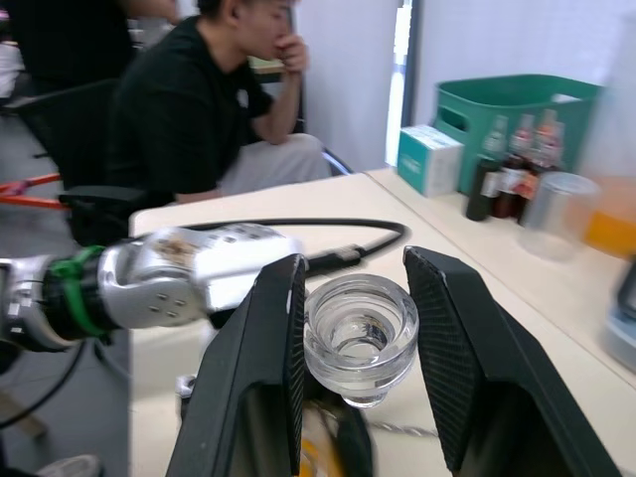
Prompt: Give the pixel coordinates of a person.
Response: (189,109)

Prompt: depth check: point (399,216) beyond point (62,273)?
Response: Yes.

